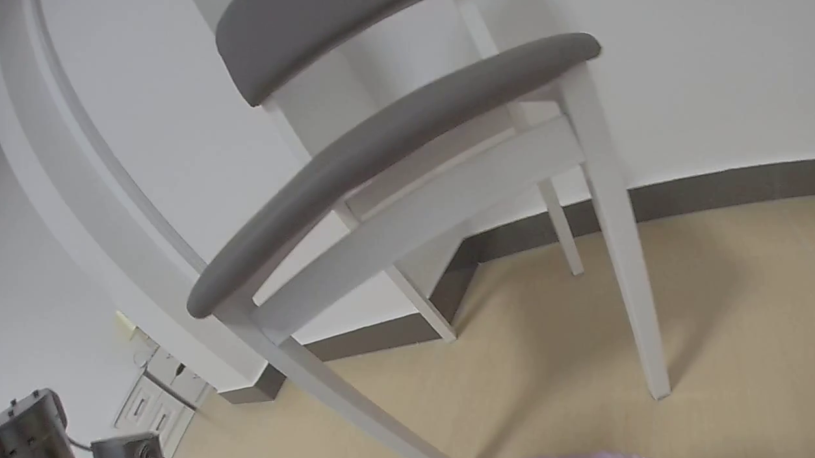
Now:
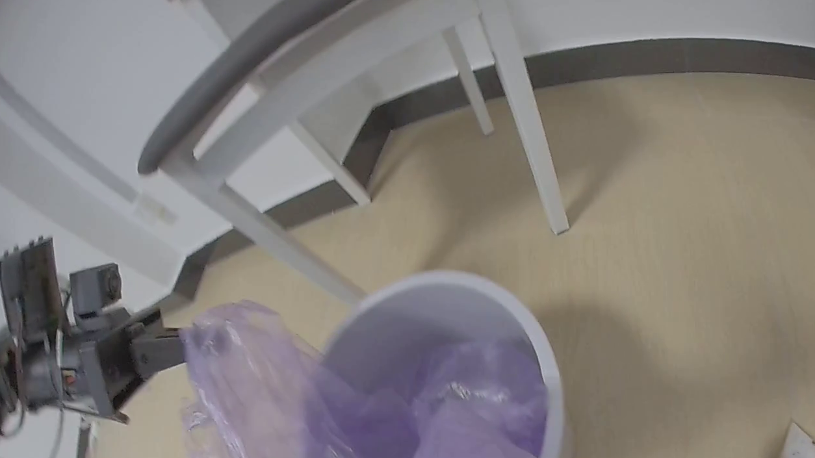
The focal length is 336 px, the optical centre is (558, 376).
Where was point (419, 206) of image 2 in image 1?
[505, 351]
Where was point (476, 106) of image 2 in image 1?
[565, 244]
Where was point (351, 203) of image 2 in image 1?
[436, 338]
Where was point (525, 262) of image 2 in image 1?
[621, 431]
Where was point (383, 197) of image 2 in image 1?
[469, 335]
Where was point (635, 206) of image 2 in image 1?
[743, 365]
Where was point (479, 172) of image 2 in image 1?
[569, 318]
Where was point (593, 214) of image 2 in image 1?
[696, 374]
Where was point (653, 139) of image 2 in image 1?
[754, 281]
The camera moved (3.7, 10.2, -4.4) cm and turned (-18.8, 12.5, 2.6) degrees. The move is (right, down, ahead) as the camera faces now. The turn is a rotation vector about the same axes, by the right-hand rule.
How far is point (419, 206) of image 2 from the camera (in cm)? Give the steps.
Same point in image 1: (505, 351)
Lens distortion: too large to triangulate
Estimated depth ≈ 62.3 cm
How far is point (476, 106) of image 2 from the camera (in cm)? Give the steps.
Same point in image 1: (565, 244)
Lens distortion: too large to triangulate
Estimated depth ≈ 58.0 cm
